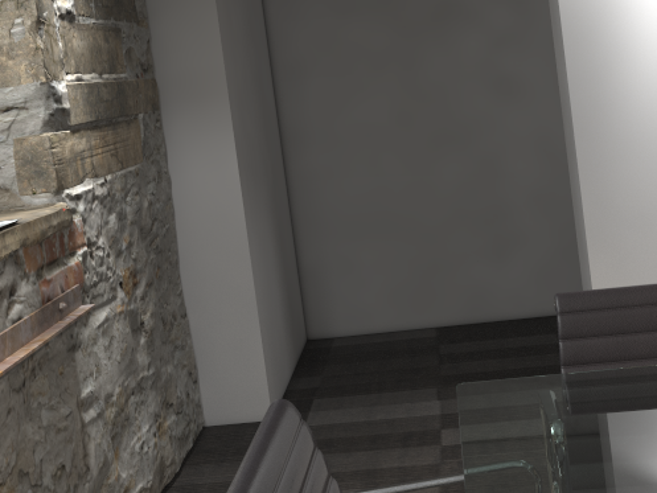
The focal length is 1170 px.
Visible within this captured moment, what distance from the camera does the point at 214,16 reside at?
451 centimetres

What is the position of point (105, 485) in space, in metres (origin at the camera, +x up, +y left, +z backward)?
(-0.68, 0.64, -3.38)

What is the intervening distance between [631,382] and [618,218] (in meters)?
2.40

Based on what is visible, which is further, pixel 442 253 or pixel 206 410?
pixel 442 253

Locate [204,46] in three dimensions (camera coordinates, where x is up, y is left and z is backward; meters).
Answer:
(0.78, 0.49, -4.53)

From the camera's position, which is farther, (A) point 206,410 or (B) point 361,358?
(B) point 361,358

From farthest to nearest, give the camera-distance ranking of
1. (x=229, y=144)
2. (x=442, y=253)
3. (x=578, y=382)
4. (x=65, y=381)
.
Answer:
1. (x=442, y=253)
2. (x=229, y=144)
3. (x=65, y=381)
4. (x=578, y=382)

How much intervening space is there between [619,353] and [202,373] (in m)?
2.63

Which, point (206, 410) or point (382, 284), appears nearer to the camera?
point (206, 410)

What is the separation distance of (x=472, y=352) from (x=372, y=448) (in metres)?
1.31

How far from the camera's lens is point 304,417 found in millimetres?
4732

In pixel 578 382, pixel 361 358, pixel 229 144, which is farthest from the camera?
pixel 361 358

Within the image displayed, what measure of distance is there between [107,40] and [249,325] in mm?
1345

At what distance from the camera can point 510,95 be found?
5.81 meters

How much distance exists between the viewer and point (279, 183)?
5.72m

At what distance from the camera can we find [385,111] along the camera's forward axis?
19.3 feet

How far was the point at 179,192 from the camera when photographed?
182 inches

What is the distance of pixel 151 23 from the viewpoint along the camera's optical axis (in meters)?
4.53

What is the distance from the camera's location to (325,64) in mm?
5855

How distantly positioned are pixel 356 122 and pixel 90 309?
2899 mm

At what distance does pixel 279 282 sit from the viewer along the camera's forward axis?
5.35 metres

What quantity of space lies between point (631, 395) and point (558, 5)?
2.61m

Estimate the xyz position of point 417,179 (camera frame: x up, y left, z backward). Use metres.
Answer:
(0.34, -0.44, -5.91)
